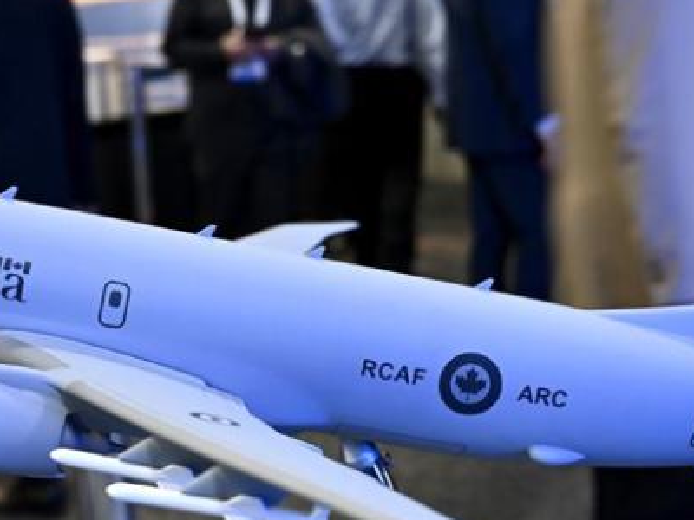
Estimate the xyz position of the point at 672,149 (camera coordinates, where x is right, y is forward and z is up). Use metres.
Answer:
(0.47, 1.98, 0.16)

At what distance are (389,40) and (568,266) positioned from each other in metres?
3.06

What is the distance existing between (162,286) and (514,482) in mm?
2930

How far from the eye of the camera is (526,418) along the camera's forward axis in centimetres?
126

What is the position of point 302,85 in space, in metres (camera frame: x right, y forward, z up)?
(-0.15, 4.41, 0.59)

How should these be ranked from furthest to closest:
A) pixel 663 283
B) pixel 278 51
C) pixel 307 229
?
pixel 278 51 → pixel 663 283 → pixel 307 229

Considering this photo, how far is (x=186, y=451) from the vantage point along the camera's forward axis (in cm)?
108

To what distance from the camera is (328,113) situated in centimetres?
450

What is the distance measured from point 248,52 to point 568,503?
1757mm

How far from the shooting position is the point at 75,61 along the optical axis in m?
3.00

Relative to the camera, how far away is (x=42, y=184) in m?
2.76

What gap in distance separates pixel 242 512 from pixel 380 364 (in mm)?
281

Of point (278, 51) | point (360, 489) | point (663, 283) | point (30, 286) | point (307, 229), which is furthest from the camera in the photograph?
point (278, 51)

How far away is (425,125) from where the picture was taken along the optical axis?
526 cm

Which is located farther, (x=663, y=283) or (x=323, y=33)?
(x=323, y=33)

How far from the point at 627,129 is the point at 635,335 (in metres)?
0.81

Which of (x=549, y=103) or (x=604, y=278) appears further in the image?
(x=549, y=103)

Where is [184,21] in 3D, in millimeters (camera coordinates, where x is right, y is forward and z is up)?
(-568, 4525, 837)

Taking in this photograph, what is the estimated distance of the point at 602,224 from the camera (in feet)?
7.01

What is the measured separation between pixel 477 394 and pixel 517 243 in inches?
56.8

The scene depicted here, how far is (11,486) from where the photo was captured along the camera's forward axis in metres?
3.82

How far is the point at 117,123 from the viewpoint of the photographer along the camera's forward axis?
21.3ft

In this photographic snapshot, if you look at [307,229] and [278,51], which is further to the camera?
[278,51]
